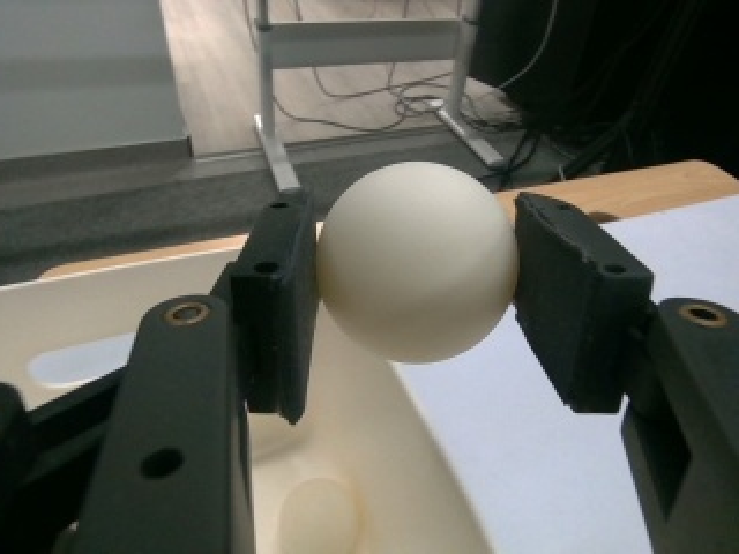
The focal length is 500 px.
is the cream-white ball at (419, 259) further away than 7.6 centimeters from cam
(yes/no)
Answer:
Yes.
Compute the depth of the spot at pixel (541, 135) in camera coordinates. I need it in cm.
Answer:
Depth: 211.1 centimeters.
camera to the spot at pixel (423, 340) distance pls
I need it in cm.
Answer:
Approximately 10.2 centimeters.
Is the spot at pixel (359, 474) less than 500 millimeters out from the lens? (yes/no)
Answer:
Yes.
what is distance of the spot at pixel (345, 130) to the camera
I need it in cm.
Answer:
206.3 centimeters, roughly.
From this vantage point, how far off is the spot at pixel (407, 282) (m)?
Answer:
Depth: 0.097 meters.
